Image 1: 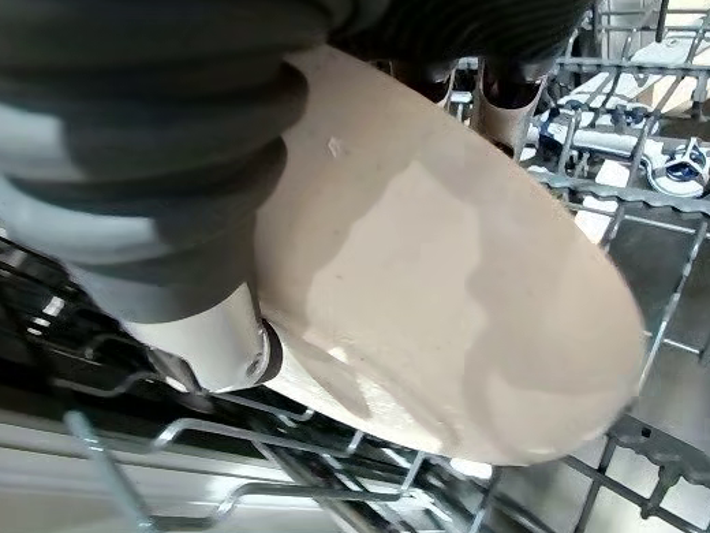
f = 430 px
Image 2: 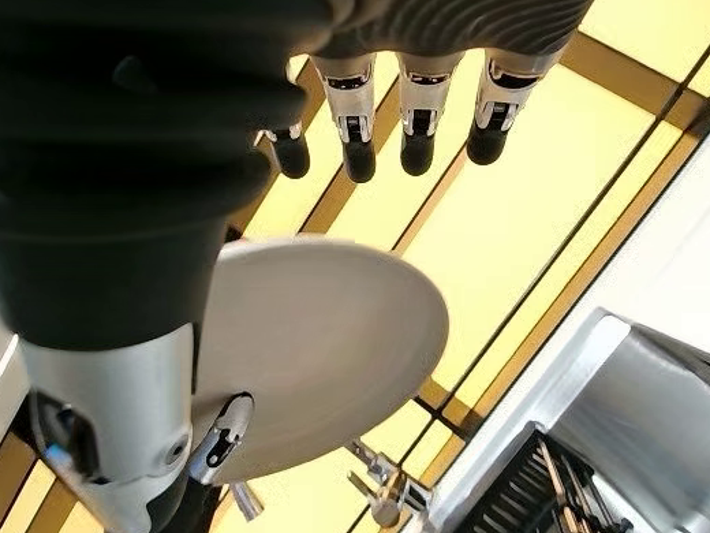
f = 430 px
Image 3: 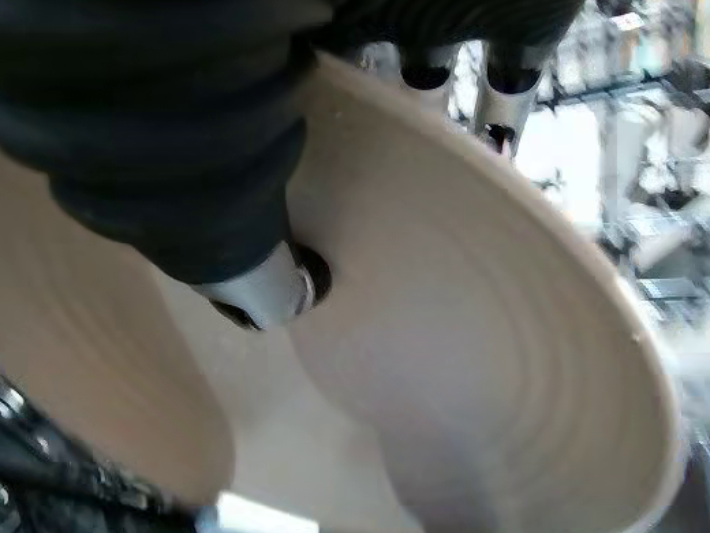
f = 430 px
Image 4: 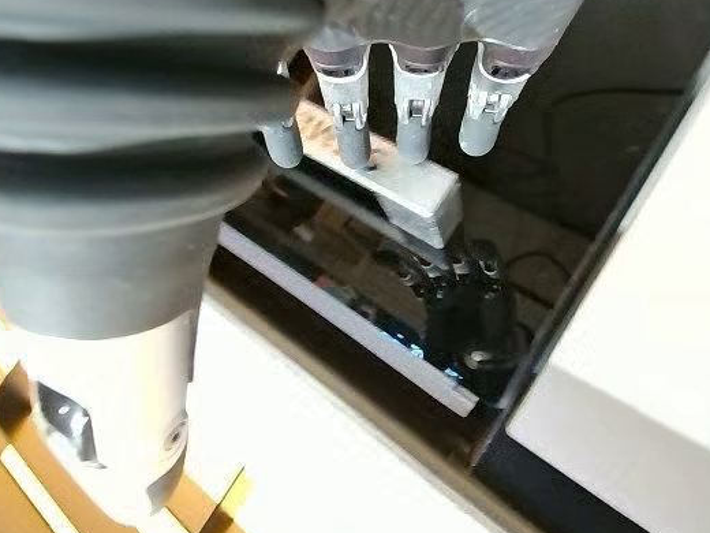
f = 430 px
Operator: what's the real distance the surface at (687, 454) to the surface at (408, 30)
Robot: Around 6.7 inches.
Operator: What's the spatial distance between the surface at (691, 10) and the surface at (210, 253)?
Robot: Around 8.2 inches.
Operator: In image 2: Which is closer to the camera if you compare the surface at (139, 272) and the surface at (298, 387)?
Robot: The surface at (139, 272).
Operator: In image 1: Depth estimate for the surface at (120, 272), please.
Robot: Around 2.6 inches.
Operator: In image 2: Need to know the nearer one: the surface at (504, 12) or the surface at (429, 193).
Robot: The surface at (504, 12).
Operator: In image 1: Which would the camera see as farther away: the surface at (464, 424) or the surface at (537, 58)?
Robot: The surface at (464, 424).
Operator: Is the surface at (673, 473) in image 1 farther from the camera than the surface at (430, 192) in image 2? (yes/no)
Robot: No.
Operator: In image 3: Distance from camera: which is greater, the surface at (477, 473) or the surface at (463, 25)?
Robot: The surface at (477, 473).
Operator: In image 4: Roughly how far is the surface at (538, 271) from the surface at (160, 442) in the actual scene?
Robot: Around 6.8 inches.
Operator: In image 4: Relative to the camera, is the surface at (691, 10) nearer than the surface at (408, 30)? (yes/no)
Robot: No.
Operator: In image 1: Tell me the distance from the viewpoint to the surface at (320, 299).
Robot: Around 3.7 inches.
